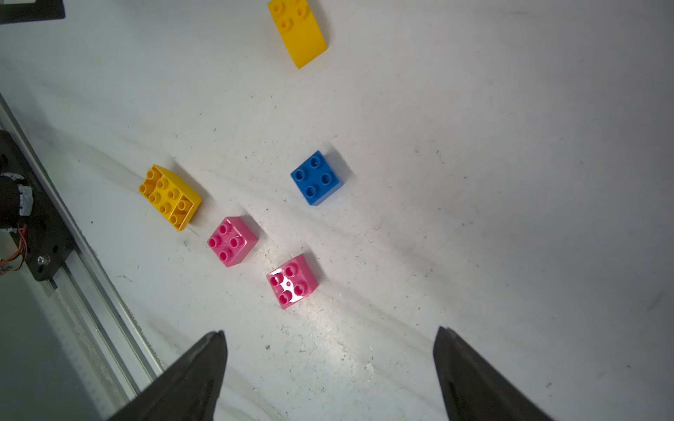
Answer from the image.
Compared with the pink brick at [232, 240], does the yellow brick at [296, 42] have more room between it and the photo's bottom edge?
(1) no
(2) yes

2

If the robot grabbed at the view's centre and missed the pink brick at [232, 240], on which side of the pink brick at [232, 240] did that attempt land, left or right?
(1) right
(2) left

1

